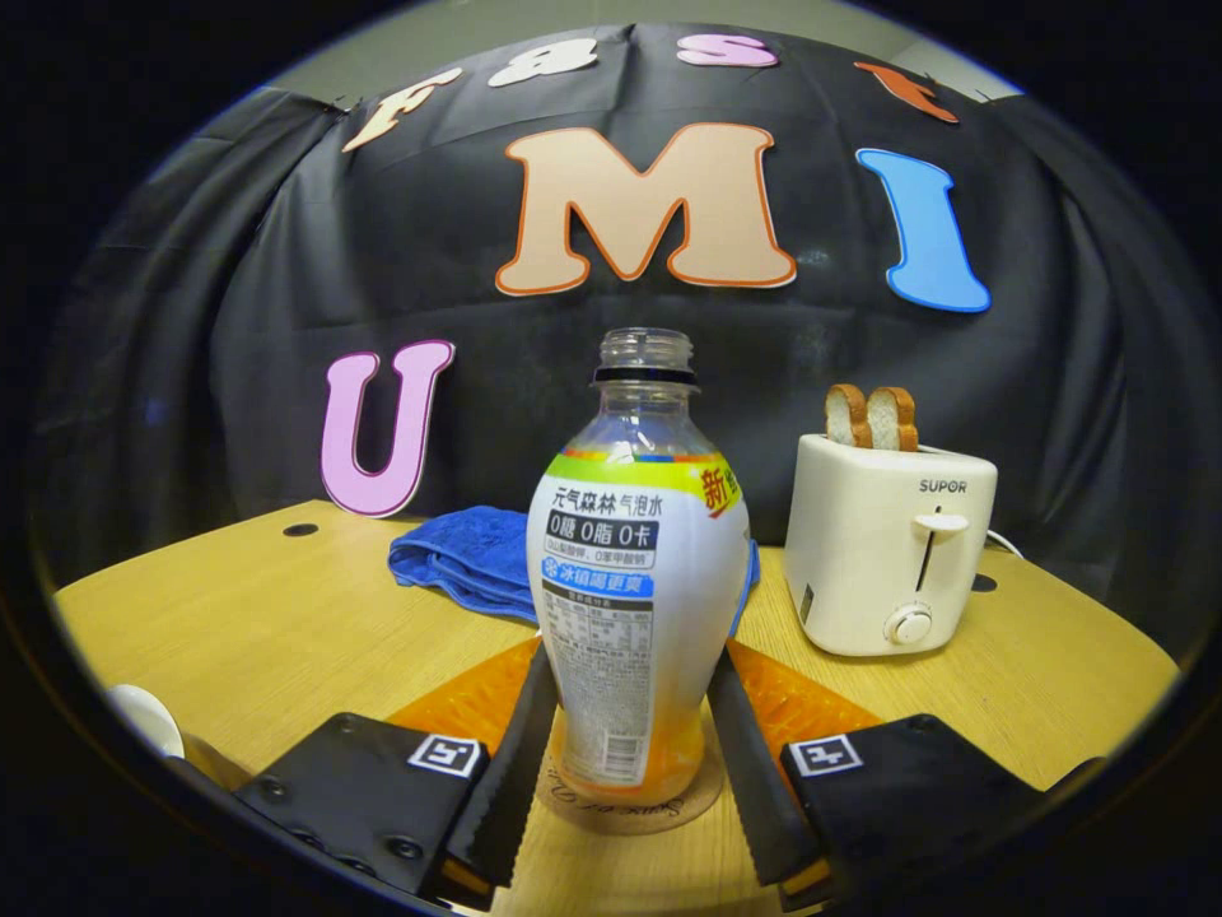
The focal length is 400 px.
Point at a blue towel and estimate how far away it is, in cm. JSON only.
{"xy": [460, 555], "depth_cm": 36.9}
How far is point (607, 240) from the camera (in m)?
0.434
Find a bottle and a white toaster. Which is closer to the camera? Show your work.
Bottle: pixel (640, 526), depth ≈ 8.7 cm
White toaster: pixel (889, 507), depth ≈ 21.5 cm
Depths: 8.7 < 21.5
Closer: bottle
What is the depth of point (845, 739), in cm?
6.0
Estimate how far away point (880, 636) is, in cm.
22.7
